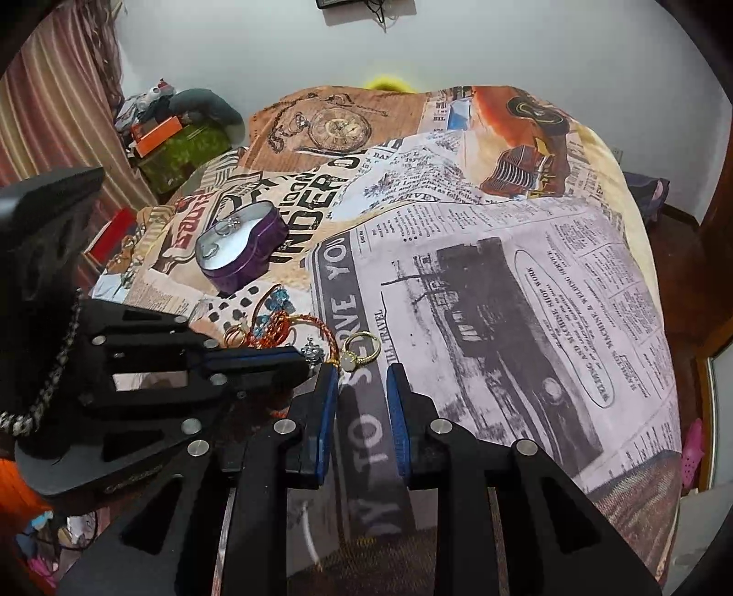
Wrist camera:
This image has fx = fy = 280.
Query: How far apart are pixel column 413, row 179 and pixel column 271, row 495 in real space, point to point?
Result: Approximately 11.2 inches
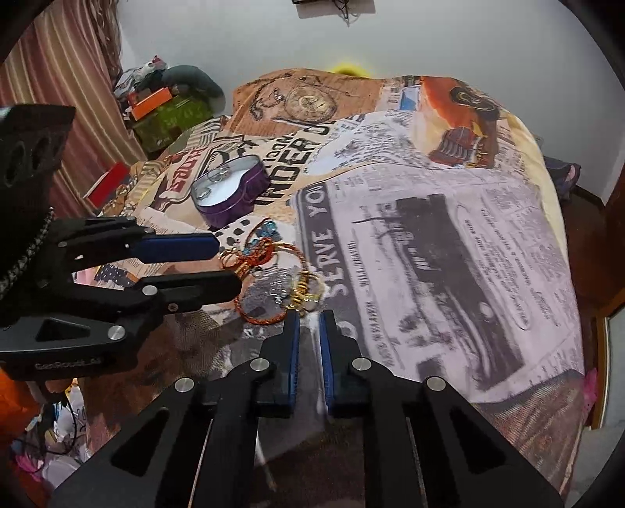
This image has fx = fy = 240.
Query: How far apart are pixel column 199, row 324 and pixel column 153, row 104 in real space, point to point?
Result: Approximately 64.1 inches
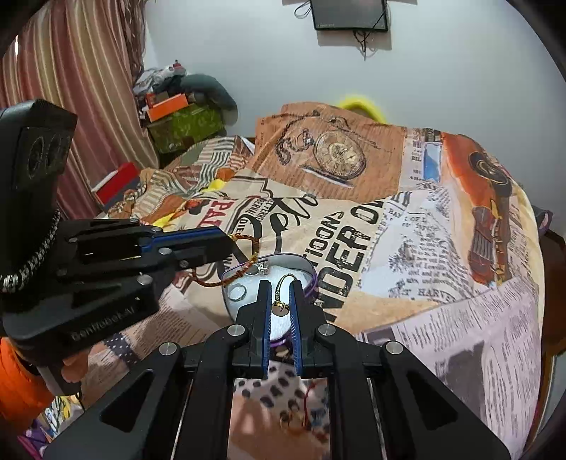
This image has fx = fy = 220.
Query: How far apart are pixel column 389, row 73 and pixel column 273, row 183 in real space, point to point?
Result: Approximately 41.0 inches
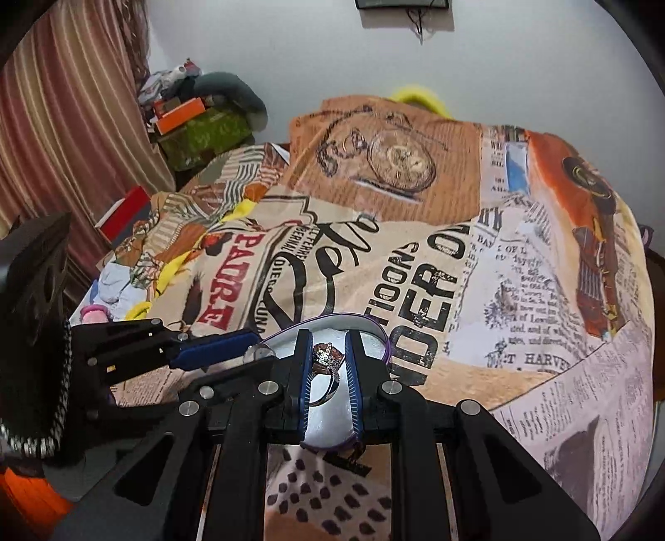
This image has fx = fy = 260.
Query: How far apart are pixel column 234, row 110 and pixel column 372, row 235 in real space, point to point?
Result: Approximately 58.2 inches
